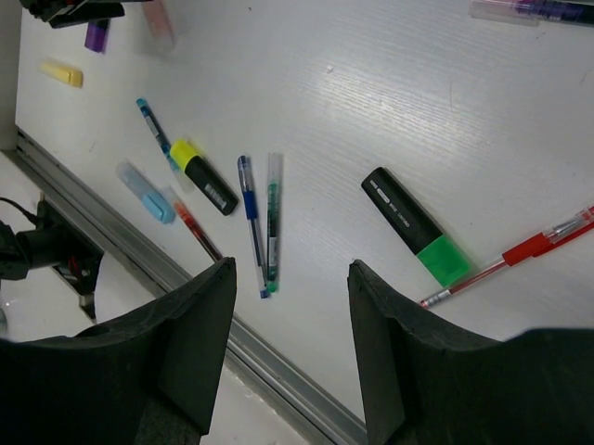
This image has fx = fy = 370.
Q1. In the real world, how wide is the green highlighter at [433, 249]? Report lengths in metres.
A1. ~0.026 metres

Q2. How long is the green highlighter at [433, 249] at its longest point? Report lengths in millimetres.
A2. ~104 millimetres

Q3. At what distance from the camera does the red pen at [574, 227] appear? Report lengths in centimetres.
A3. ~23.1 centimetres

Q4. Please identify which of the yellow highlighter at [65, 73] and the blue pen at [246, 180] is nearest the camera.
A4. the blue pen

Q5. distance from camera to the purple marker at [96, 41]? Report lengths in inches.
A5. ~18.9 inches

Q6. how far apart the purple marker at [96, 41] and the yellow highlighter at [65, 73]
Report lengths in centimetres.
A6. ~9.4 centimetres

